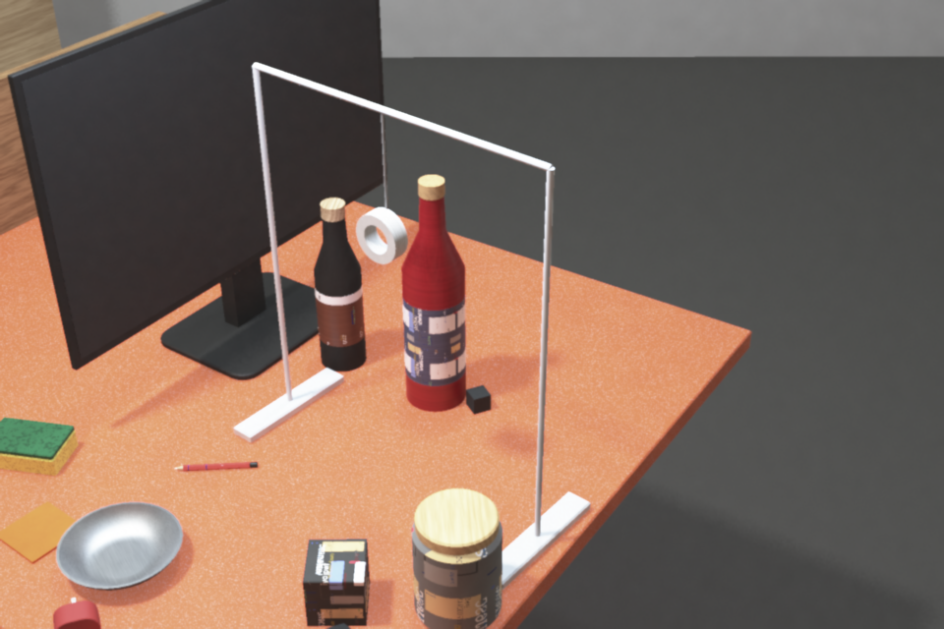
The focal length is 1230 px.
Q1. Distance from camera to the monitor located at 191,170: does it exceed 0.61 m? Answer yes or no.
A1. yes

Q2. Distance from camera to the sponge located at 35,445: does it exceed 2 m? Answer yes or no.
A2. no

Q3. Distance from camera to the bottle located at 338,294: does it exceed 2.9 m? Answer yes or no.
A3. no

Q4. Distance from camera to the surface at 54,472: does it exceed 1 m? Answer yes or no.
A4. yes

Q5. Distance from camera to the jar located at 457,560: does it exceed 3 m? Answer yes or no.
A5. no

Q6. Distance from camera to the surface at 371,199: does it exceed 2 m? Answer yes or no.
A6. yes

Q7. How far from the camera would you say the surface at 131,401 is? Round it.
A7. approx. 1.6 m

